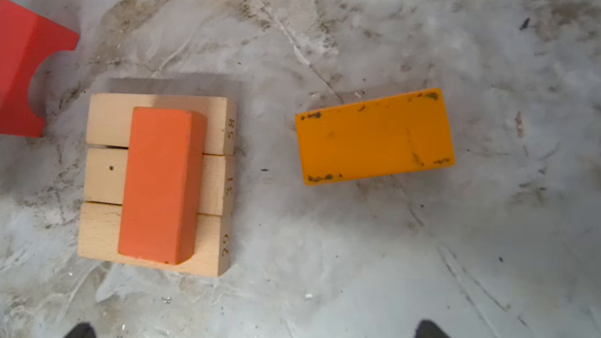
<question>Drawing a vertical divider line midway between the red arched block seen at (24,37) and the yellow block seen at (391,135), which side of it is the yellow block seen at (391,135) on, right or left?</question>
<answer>right</answer>
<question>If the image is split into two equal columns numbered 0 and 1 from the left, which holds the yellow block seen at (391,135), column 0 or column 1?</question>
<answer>column 1</answer>
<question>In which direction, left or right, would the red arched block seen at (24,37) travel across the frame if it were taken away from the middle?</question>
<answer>left</answer>
